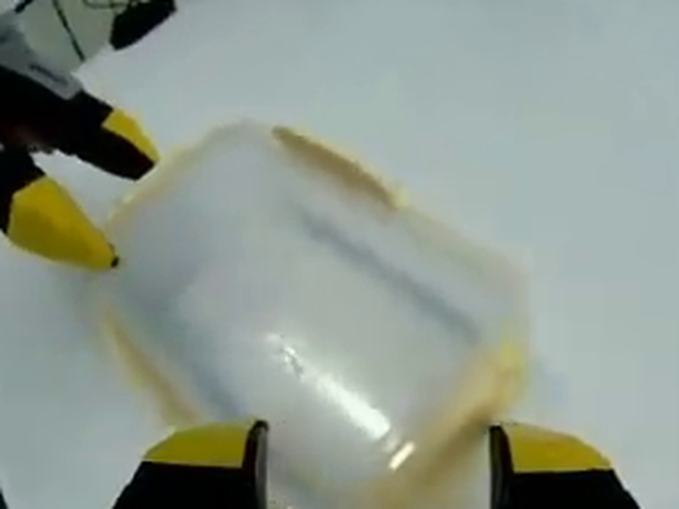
1. I want the depth gap: how far behind the surface at <648, 125> is the surface at <331, 21>?
Approximately 16.1cm
2. What is the Euclidean distance between the surface at <123, 360> and the surface at <485, 152>?
Approximately 24.0cm
3. Quick one: depth of the surface at <123, 360>?
Approximately 24.9cm
4. Find the depth of the surface at <485, 152>.
Approximately 26.3cm
5. Guess how far the surface at <96, 449> is from the lens.
Approximately 22.5cm
6. Find the distance between the surface at <517, 109> and the camera.
Approximately 27.4cm
7. what depth is the surface at <639, 116> at
Approximately 24.5cm
